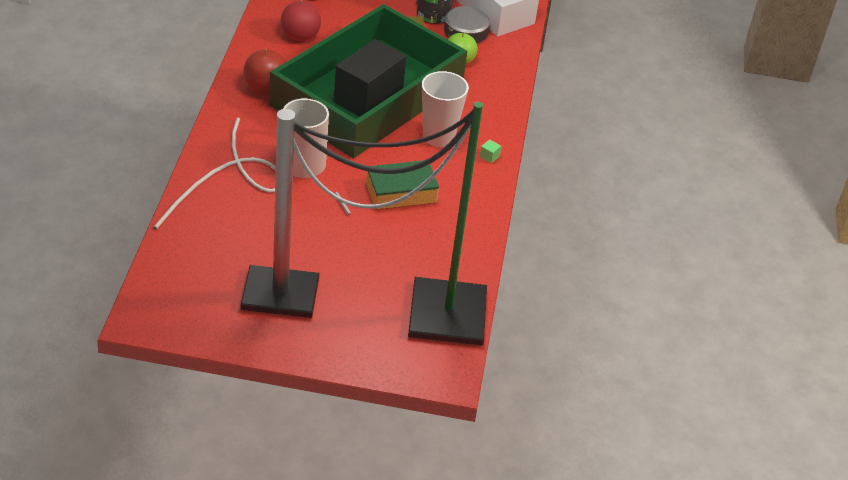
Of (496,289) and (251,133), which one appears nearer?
(496,289)

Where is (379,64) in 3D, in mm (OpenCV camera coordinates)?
(-78, -306, 2549)

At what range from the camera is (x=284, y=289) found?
222.2 cm

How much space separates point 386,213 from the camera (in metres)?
2.399

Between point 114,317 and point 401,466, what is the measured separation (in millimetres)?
1022

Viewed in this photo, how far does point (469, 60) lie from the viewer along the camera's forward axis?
105.83 inches

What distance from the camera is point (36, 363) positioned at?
315.5 centimetres

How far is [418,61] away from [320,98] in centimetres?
29.0

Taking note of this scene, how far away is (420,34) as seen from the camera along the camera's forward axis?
8.739ft

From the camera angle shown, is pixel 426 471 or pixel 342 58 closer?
pixel 342 58

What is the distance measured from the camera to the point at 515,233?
3590 millimetres

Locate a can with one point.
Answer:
(467, 23)

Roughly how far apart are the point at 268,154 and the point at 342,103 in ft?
0.599

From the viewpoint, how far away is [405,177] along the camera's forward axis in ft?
7.911

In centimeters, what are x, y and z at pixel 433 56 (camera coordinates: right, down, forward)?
(1.7, -33.6, 267.0)

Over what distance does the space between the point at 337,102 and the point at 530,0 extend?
456 millimetres

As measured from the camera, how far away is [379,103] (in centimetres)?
257.8

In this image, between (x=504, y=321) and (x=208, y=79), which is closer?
(x=504, y=321)
